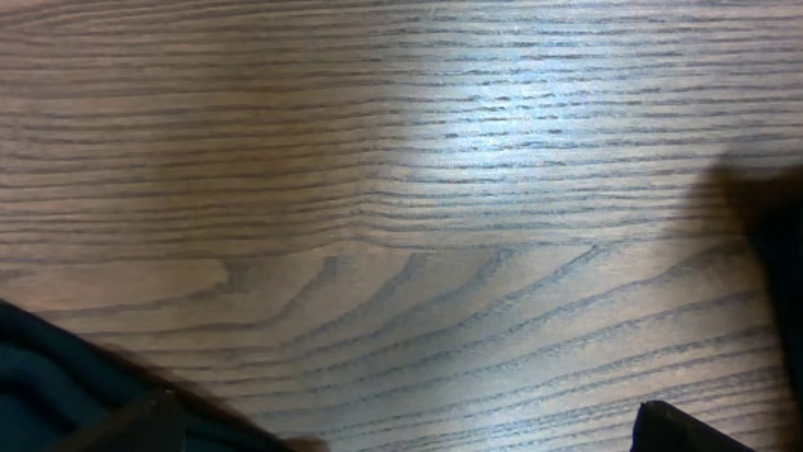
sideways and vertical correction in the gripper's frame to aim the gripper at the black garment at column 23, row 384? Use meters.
0.137 meters to the left, 0.047 meters down
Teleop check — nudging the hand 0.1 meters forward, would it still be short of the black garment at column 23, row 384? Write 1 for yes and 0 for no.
0
